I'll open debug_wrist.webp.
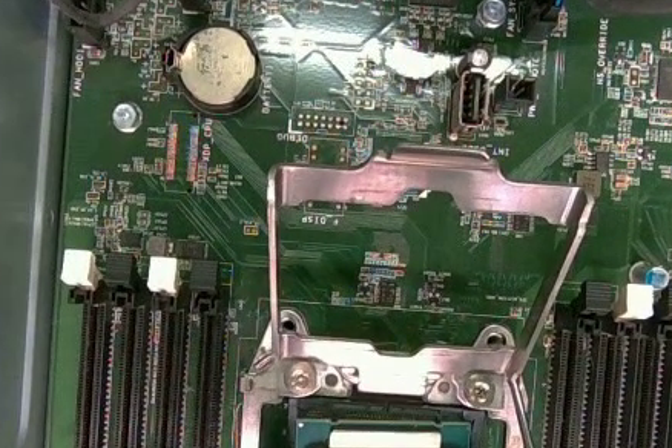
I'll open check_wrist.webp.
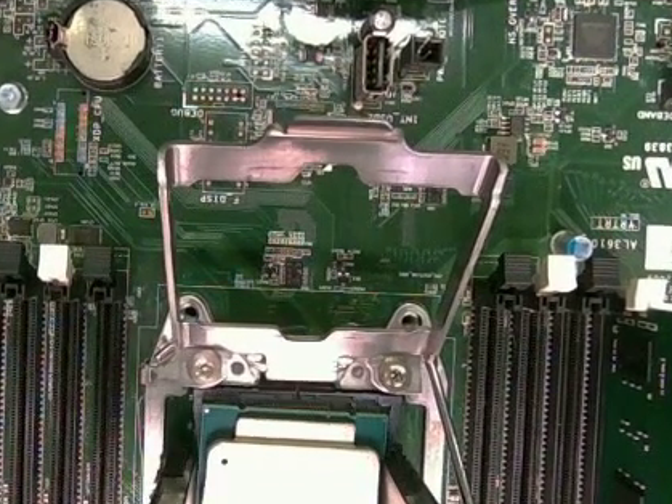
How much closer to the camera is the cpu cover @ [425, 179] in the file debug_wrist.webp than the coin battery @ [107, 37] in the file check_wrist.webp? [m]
0.043 m

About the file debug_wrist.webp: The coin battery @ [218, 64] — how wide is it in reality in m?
About 0.022 m

